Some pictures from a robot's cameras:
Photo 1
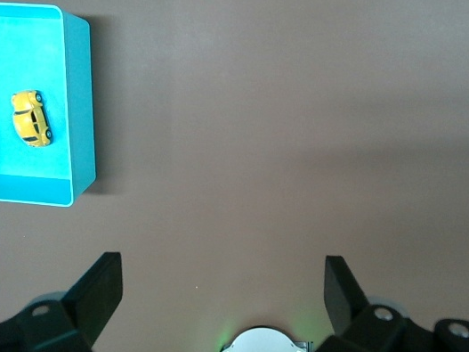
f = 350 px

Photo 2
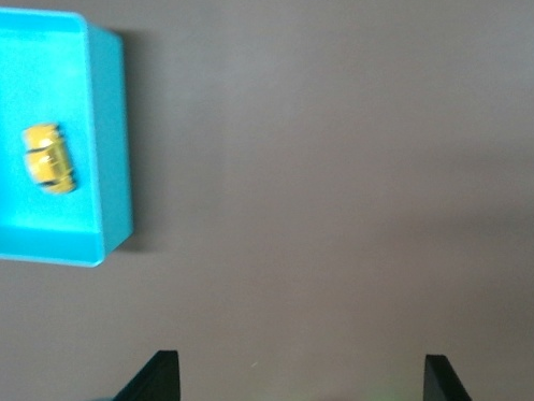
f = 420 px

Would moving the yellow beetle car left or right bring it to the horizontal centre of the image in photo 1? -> right
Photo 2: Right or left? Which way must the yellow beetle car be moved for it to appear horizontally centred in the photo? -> right
